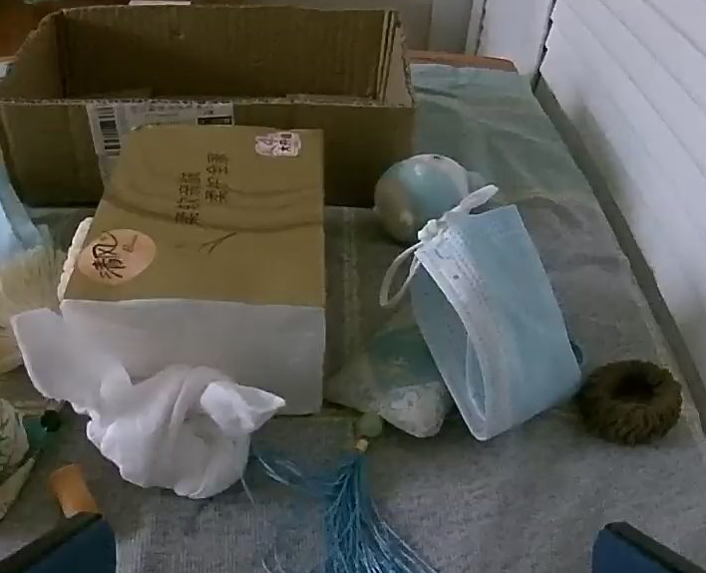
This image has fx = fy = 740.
Camera-wise, the cardboard box located at [201, 107] or the spot at pixel [420, 0], which is closer? Tell me briefly. The cardboard box located at [201, 107] is nearer the lens.
Along the viewing direction, how far away is the spot at pixel [227, 205]? Round it. Tell me briefly. The depth is 29 cm.
How far into the scene is the spot at pixel [193, 65], counting from the camera? Round it. Tell me briefly. Estimated at 47 cm.
In terms of distance to the camera, which is greater: the spot at pixel [61, 66] or the spot at pixel [666, 326]? Tell me briefly. The spot at pixel [61, 66], I'd say.
When you look at this photo, can you tell me which of the two, the spot at pixel [599, 204] or the spot at pixel [510, 33], is positioned farther away from the camera that took it? Tell me briefly. The spot at pixel [510, 33] is the more distant one.
What's the as-the-crow-flies distance from the cardboard box located at [201, 107] to the spot at pixel [193, 65]? Round it. Tell me briefly. 13 cm
